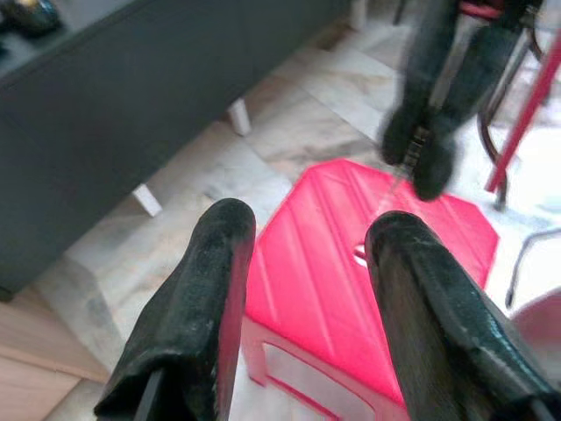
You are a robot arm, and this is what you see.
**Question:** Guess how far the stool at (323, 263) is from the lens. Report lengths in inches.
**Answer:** Looks like 16.6 in.

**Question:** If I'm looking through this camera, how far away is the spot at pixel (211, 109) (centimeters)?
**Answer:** I'd say 89.5 cm.

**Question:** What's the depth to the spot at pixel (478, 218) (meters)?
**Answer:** Maybe 0.433 m.

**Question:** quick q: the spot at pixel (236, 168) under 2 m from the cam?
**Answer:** Yes.

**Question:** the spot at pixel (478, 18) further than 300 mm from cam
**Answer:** No.

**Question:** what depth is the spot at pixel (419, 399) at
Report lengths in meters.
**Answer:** I'd estimate 0.069 m.

